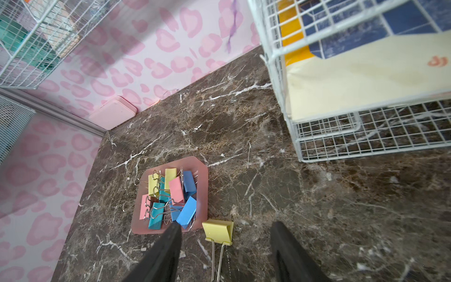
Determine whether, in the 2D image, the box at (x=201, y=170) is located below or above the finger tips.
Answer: above
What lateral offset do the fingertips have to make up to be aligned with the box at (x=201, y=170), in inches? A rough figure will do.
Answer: left by 2 inches
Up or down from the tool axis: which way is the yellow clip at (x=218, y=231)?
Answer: down
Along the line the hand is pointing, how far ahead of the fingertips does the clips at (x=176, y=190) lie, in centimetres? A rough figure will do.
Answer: around 18 centimetres
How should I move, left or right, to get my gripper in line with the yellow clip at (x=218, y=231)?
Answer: left
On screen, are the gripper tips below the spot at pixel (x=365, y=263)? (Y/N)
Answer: N
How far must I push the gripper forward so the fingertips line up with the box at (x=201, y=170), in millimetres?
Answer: around 199 millimetres
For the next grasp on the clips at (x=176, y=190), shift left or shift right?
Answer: left
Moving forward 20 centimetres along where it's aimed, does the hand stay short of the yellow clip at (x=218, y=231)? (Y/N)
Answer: N
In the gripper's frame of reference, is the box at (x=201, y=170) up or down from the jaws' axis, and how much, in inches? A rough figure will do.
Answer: down by 4 inches
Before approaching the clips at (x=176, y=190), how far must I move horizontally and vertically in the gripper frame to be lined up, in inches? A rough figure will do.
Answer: left by 4 inches / down by 5 inches
